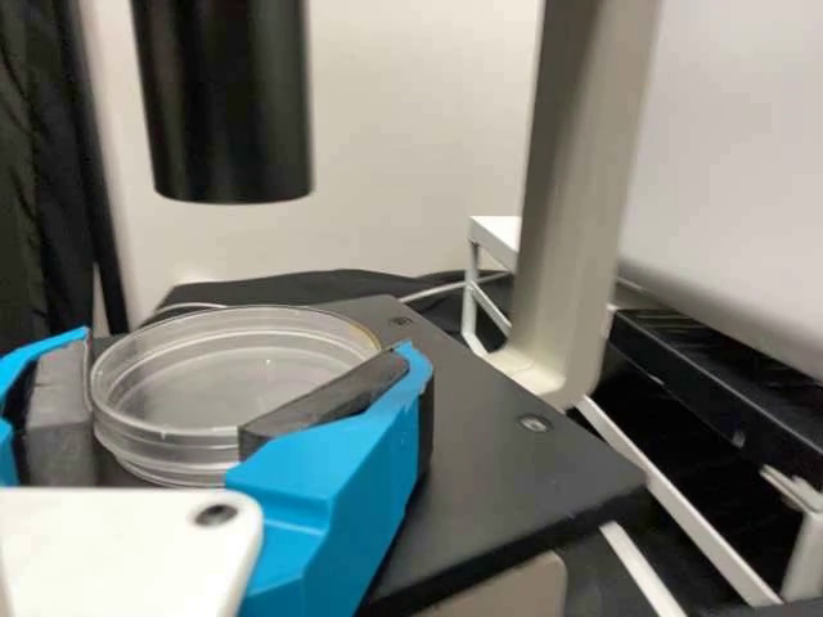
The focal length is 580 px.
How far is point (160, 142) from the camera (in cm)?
14.3
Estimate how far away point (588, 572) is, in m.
0.36
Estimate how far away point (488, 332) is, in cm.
67.1
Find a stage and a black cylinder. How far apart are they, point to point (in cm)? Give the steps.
Stage: pixel (516, 476), depth ≈ 16.3 cm
Black cylinder: pixel (225, 104), depth ≈ 13.5 cm
Offset across the image ≈ 12.0 cm
Depth offset = 16.3 − 13.5 = 2.8 cm
Straight-line distance = √(offset across the image² + depth offset²) = √(12.0² + 2.8²) = 12.3 cm
